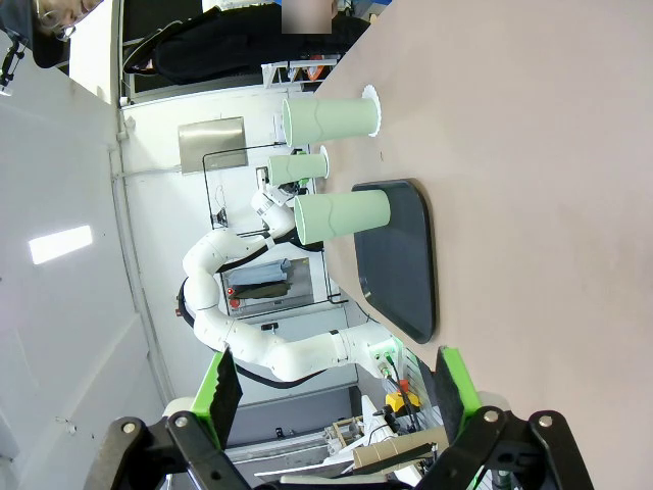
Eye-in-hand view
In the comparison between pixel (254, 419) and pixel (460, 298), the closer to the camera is pixel (460, 298).
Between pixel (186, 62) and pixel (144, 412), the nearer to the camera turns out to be pixel (186, 62).
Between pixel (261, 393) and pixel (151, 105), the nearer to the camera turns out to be pixel (151, 105).
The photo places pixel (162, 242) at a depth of 4.04 m.
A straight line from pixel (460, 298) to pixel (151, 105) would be 4.45 m long.
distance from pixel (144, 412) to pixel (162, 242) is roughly 1.96 m
